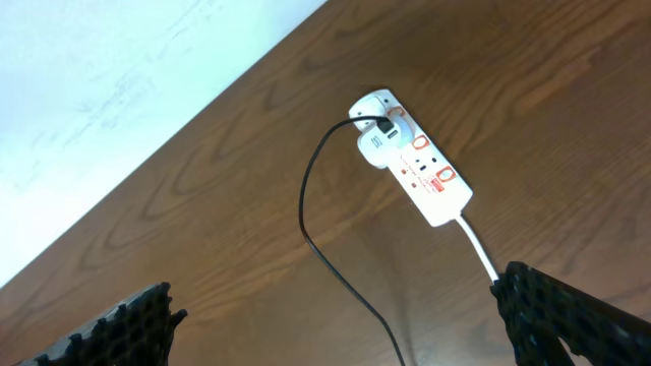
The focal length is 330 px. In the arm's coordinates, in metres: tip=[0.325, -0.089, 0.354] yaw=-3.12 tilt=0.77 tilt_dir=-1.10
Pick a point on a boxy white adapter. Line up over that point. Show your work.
Boxy white adapter: at (397, 146)
Going straight down, the gripper lands at: (433, 274)
Gap right in the picture ≈ -0.028 m
Gap up in the picture ≈ 0.155 m
Picture right, in the arm's axes = (cos(yaw), sin(yaw)) = (cos(-3.12), sin(-3.12)) = (-1.000, -0.022)
Picture up, in the arm's axes = (-sin(yaw), cos(yaw)) = (0.022, -1.000)
Move = gap right × picture right + gap up × picture up = -0.028 × (-1.000, -0.022) + 0.155 × (0.022, -1.000) = (0.031, -0.154) m
New position = tip + move = (0.325, -0.089) + (0.031, -0.154) = (0.356, -0.243) m
Length of the move = √(0.031² + (-0.154)²) = 0.157 m
Lined up before moving (within 0.02 m)? 0.157 ≥ 0.02, so no
